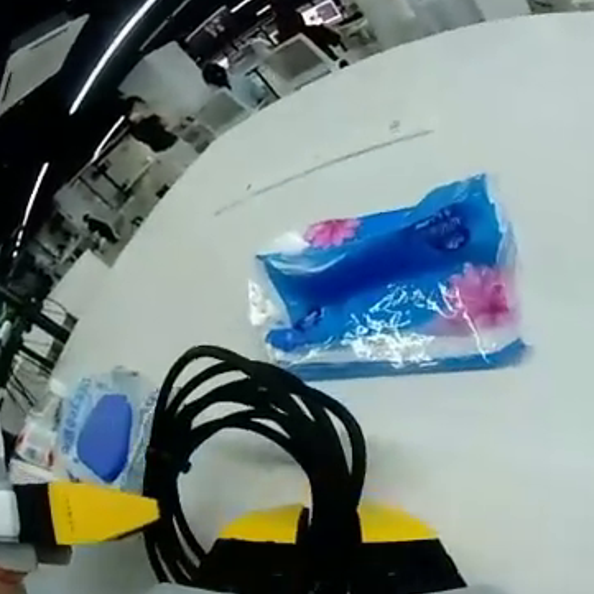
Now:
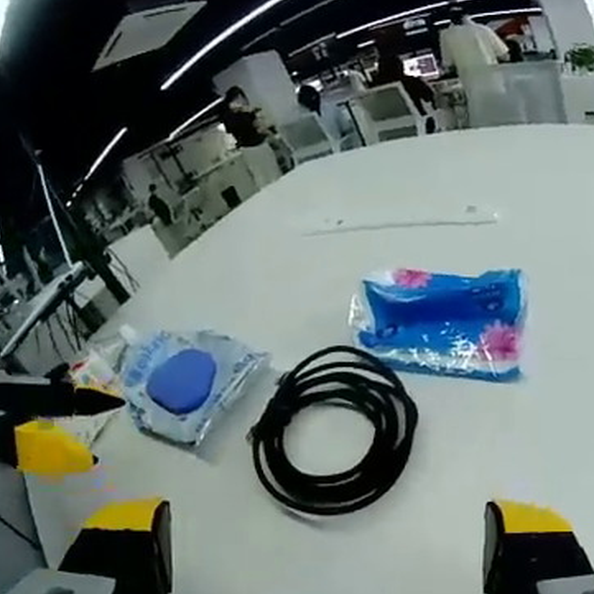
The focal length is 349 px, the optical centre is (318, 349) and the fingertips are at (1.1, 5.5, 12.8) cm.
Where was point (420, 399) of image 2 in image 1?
[377, 419]
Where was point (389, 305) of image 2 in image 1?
[300, 281]
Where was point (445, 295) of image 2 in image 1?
[376, 244]
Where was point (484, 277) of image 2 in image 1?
[429, 200]
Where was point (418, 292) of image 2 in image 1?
[339, 250]
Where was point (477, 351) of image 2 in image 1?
[452, 321]
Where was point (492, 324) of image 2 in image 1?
[462, 273]
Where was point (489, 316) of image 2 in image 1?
[453, 261]
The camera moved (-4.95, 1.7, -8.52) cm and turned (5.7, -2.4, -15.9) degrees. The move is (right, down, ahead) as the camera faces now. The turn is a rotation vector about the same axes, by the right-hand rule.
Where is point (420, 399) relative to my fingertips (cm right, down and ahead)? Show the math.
Match in image 1: (377, 419)
Lens distortion: small
Without the rotation = (377, 419) rotated by (-5.7, 2.4, 15.9) degrees = (367, 472)
Disparity in y = 472 - 399 = 73 px
Pixels from centre = 472 - 349 = 123 px
Depth = (focal length * move down - pixels from centre * move ahead) / disparity = (349 * 1.7 - 123 * (-8.52)) / 73 = (593.3 - (-1047.96)) / 73 = 1641.26 / 73 = 22.5 cm
Right of the camera ≈ 6.8 cm
Down from the camera ≈ 3.3 cm
From the fingertips = (right, down, depth) - fingertips = (6.8, 3.3, 22.5) - (1.1, 5.5, 12.8) = (5.7, -2.2, 9.7) cm
Between the fingers? no
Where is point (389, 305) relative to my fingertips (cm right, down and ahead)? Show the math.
Match in image 1: (300, 281)
Lens distortion: small
Without the rotation = (300, 281) rotated by (-5.7, 2.4, 15.9) degrees = (329, 316)
Disparity in x = 329 - 389 = -60 px
Pixels from centre = 329 - 318 = 11 px
Depth = (focal length * move right - pixels from centre * move ahead) / disparity = (349 * (-4.95) - 11 * (-8.52)) / (-60) = (-1727.55 - (-93.72)) / (-60) = -1633.83 / (-60) = 27.2 cm
Right of the camera ≈ 5.6 cm
Down from the camera ≈ -3.6 cm
From the fingertips = (right, down, depth) - fingertips = (5.6, -3.6, 27.2) - (1.1, 5.5, 12.8) = (4.5, -9.1, 14.4) cm
Between the fingers? no
